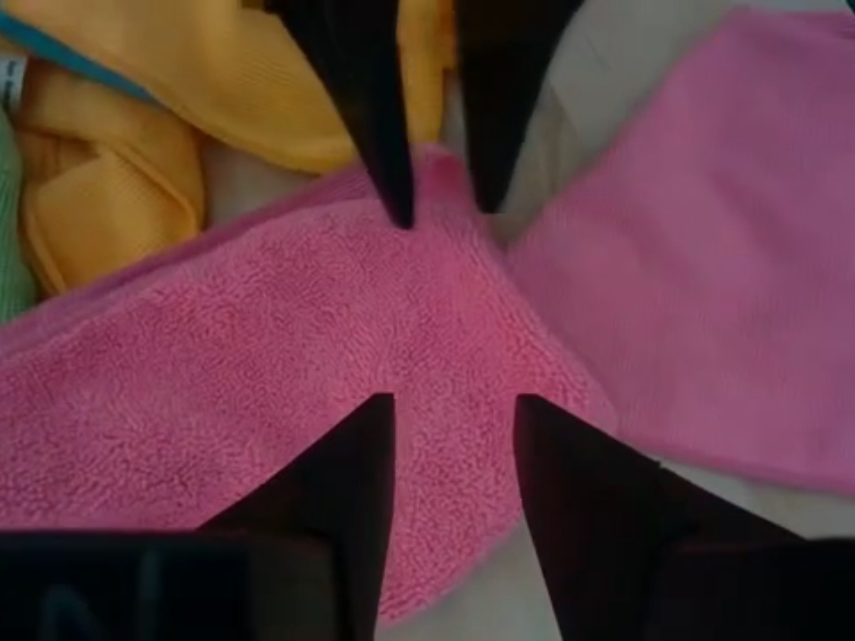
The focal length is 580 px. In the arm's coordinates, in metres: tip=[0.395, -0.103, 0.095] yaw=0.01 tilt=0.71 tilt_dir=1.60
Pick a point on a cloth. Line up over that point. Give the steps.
Cloth: at (113, 203)
Where the gripper would land: (448, 473)
Error right in the picture ≈ -0.119 m
Error up in the picture ≈ 0.092 m
Picture right, in the arm's axes = (cos(yaw), sin(yaw)) = (cos(0.01), sin(0.01)) = (1.000, 0.010)
Picture up, in the arm's axes = (-sin(yaw), cos(yaw)) = (-0.010, 1.000)
Move = error right × picture right + error up × picture up = -0.119 × (1.000, 0.010) + 0.092 × (-0.010, 1.000) = (-0.120, 0.091) m
Goal = tip + move = (0.395, -0.103) + (-0.120, 0.091) = (0.275, -0.012) m
Distance to move = √((-0.120)² + 0.091²) = 0.151 m
Lined up already (within 0.02 m)? 0.151 ≥ 0.02, so no
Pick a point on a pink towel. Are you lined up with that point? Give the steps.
Pink towel: at (747, 267)
Where the gripper would land: (448, 473)
Error right in the picture ≈ 0.116 m
Error up in the picture ≈ 0.077 m
Picture right, in the arm's axes = (cos(yaw), sin(yaw)) = (cos(0.01), sin(0.01)) = (1.000, 0.010)
Picture up, in the arm's axes = (-sin(yaw), cos(yaw)) = (-0.010, 1.000)
Move = error right × picture right + error up × picture up = 0.116 × (1.000, 0.010) + 0.077 × (-0.010, 1.000) = (0.115, 0.078) m
Goal = tip + move = (0.395, -0.103) + (0.115, 0.078) = (0.510, -0.025) m
Distance to move = √(0.115² + 0.078²) = 0.139 m
Lined up (within 0.02 m)? 0.139 ≥ 0.02, so no
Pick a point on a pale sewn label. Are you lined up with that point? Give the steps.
Pale sewn label: at (2, 68)
Where the gripper would land: (448, 473)
Error right in the picture ≈ -0.161 m
Error up in the picture ≈ 0.141 m
Picture right, in the arm's axes = (cos(yaw), sin(yaw)) = (cos(0.01), sin(0.01)) = (1.000, 0.010)
Picture up, in the arm's axes = (-sin(yaw), cos(yaw)) = (-0.010, 1.000)
Move = error right × picture right + error up × picture up = -0.161 × (1.000, 0.010) + 0.141 × (-0.010, 1.000) = (-0.162, 0.139) m
Goal = tip + move = (0.395, -0.103) + (-0.162, 0.139) = (0.233, 0.036) m
Distance to move = √((-0.162)² + 0.139²) = 0.213 m
Lined up (within 0.02 m)? 0.213 ≥ 0.02, so no
